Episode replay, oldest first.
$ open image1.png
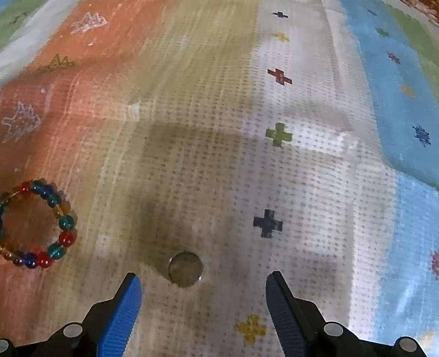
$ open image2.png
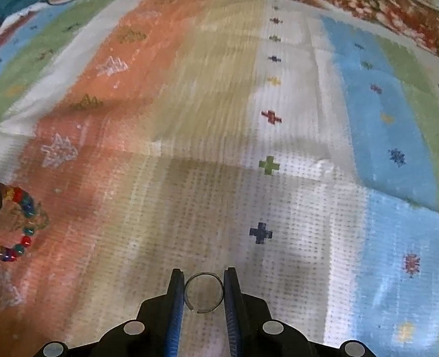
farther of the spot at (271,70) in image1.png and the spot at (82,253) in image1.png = spot at (271,70) in image1.png
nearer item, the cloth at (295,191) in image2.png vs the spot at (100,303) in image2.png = spot at (100,303) in image2.png
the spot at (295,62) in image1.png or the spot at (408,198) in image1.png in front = spot at (408,198) in image1.png
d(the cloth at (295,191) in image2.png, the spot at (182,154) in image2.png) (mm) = 96
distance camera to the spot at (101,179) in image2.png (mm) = 207
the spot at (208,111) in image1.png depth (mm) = 170
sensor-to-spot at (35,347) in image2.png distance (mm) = 130
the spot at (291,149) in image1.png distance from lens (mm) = 162
